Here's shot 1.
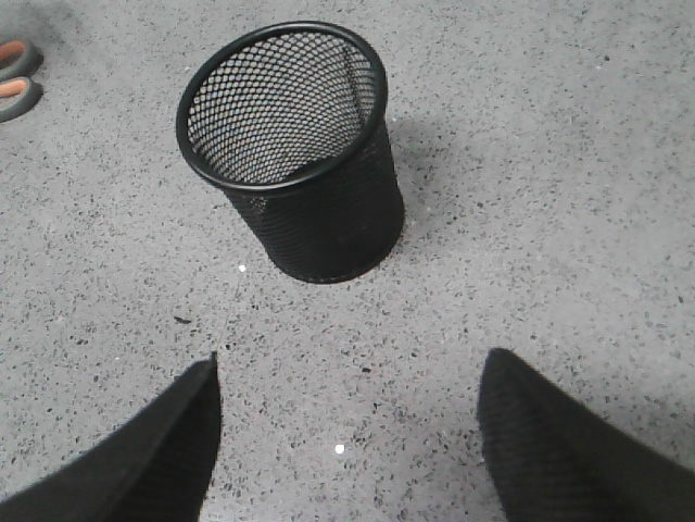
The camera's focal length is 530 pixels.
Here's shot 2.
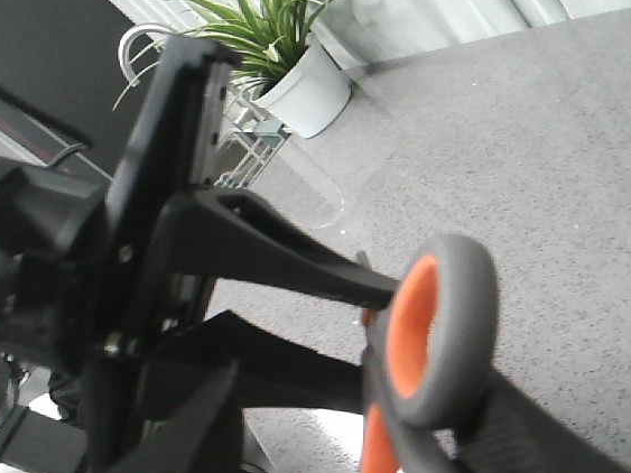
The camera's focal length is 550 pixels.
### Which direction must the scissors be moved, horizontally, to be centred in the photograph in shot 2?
left

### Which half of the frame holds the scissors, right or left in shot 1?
left

